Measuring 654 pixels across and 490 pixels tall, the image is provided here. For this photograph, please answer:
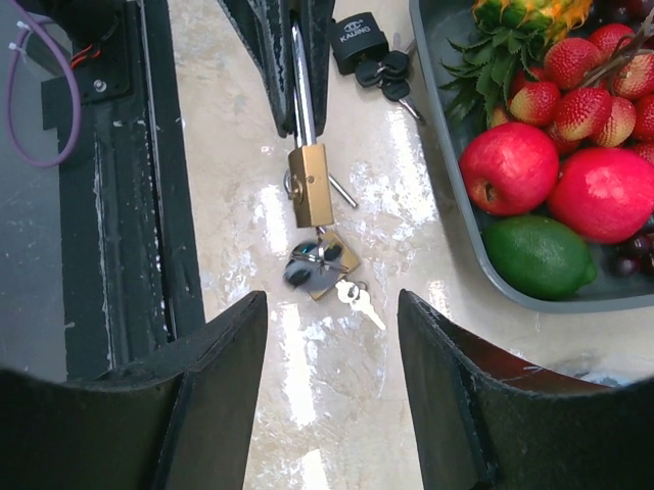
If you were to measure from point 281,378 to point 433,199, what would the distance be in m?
0.227

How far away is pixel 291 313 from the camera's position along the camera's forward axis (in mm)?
394

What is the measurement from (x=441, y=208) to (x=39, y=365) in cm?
44.2

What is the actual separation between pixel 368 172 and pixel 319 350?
184mm

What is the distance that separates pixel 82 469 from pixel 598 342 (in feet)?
1.320

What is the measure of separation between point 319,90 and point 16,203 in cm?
47.9

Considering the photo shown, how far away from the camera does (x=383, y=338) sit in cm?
37.6

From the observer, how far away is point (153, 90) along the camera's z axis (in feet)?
1.533

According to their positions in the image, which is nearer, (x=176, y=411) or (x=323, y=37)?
(x=176, y=411)

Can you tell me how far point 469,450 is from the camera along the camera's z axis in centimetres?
6.9

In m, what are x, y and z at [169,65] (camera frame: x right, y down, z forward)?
(-0.196, -0.219, 0.470)

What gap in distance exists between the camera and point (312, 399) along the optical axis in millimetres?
376

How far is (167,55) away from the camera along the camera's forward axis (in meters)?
0.473

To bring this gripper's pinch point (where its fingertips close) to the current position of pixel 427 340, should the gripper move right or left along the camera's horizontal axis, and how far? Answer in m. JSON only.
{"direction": "right", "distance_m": 0.024}

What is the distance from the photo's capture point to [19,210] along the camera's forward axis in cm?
45.2

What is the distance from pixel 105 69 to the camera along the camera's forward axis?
1.534 feet

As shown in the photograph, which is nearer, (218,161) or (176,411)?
(176,411)

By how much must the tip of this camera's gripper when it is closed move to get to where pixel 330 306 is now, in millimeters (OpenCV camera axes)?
(-3, 36, 240)

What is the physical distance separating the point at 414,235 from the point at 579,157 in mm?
151

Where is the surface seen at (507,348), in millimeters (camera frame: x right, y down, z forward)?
(155, 87, 359)

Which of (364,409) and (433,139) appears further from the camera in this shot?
(433,139)

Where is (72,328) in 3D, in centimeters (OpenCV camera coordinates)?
(-27.5, 8.1, 41.6)

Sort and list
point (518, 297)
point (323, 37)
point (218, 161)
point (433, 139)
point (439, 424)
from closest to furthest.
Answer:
point (439, 424) → point (323, 37) → point (518, 297) → point (433, 139) → point (218, 161)

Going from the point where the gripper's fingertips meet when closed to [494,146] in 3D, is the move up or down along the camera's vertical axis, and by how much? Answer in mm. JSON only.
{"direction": "up", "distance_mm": 102}

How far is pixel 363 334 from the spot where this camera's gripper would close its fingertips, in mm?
240

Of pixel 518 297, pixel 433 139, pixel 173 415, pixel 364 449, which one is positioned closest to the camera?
pixel 173 415

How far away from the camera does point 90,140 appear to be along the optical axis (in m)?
0.458
